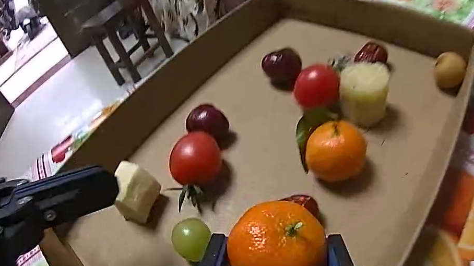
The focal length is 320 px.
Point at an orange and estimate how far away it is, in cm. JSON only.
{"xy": [275, 243], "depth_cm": 10.3}
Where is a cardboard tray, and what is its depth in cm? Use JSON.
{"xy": [110, 264], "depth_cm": 17.8}
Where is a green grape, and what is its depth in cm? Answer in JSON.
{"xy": [188, 236], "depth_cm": 15.9}
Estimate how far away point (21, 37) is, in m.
3.42
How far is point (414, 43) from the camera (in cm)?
23.8
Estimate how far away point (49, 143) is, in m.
1.69
